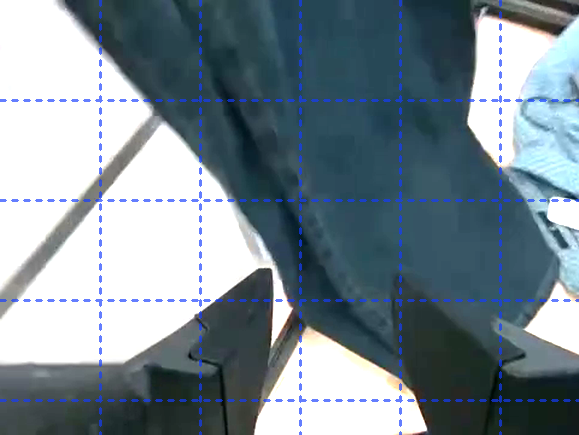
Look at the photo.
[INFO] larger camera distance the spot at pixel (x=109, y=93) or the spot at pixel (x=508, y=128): the spot at pixel (x=109, y=93)
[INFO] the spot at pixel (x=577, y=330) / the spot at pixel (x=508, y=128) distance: 26.7 cm
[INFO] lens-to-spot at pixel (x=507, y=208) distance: 41.2 cm
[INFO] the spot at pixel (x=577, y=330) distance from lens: 40.0 cm
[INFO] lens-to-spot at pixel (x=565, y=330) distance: 40.1 cm
